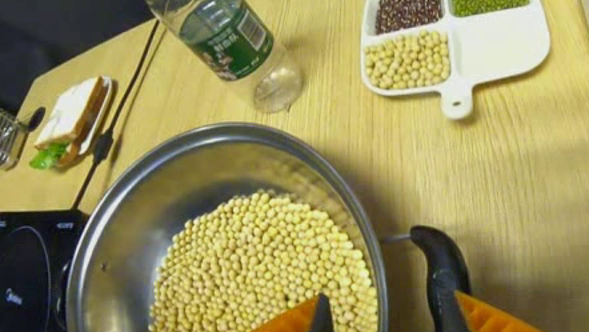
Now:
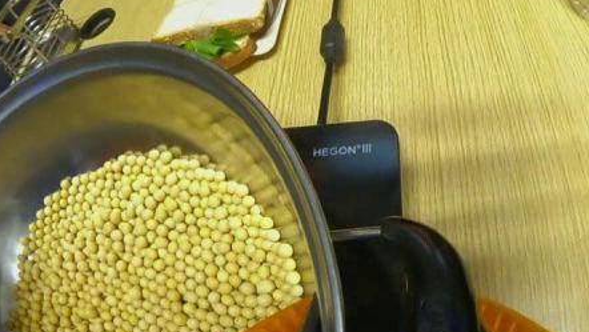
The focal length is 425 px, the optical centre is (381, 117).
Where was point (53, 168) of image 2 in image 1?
[178, 215]
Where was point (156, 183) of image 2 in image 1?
[260, 217]
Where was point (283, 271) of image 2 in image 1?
[357, 269]
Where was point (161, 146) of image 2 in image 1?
[260, 190]
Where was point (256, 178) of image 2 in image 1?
[332, 206]
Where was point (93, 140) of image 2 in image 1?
[206, 192]
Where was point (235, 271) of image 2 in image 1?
[323, 273]
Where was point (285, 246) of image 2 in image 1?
[357, 252]
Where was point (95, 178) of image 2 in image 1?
[211, 218]
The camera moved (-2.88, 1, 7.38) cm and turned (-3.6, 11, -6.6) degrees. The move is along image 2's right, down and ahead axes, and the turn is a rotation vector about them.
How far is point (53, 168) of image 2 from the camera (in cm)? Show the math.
Same point in image 1: (178, 215)
Lens distortion: too large to triangulate
Depth by eye ≈ 20.6 cm
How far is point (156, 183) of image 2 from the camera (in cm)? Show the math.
Same point in image 1: (260, 217)
Lens distortion: too large to triangulate
Depth by eye ≈ 20.2 cm
